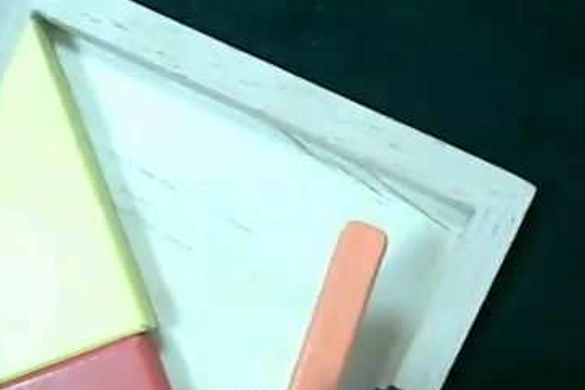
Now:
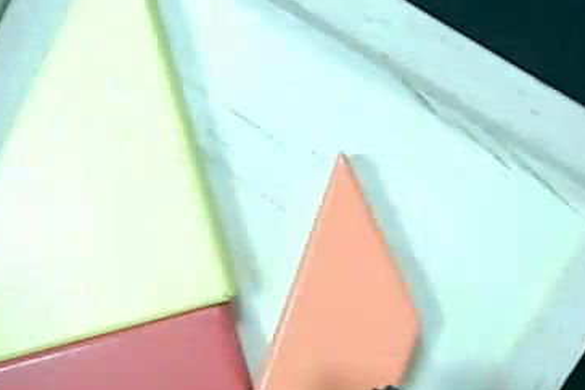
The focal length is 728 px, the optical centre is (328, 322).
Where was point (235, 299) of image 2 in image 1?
[155, 330]
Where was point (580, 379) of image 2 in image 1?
[465, 374]
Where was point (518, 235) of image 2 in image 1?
[395, 252]
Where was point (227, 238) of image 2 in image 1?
[144, 277]
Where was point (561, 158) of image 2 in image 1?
[421, 182]
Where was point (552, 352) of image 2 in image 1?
[436, 351]
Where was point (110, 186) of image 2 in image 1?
[38, 241]
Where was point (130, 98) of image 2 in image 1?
[51, 166]
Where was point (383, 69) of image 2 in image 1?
[264, 123]
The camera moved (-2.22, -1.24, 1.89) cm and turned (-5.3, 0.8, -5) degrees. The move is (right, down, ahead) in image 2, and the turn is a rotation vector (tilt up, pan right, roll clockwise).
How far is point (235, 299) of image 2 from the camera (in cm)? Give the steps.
Match in image 1: (155, 330)
Lens distortion: small
Without the rotation = (155, 330) rotated by (5.3, -0.8, 5) degrees = (146, 247)
Parallax in x = 146 - 235 = -89 px
Pixels from centre = 146 - 328 = -182 px
Depth = (focal length * move right - pixels from centre * move ahead) / parallax = (728 * (-2.22) - (-182) * 1.89) / (-89) = (-1616.16 - (-343.98)) / (-89) = -1272.18 / (-89) = 14.3 cm
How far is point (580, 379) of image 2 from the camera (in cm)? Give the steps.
Match in image 1: (465, 374)
Lens distortion: small
Without the rotation = (465, 374) rotated by (5.3, -0.8, 5) degrees = (452, 318)
Parallax in x = 452 - 580 = -128 px
Pixels from centre = 452 - 328 = 124 px
Depth = (focal length * move right - pixels from centre * move ahead) / parallax = (728 * (-2.22) - 124 * 1.89) / (-128) = (-1616.16 - 234.36) / (-128) = -1850.52 / (-128) = 14.5 cm
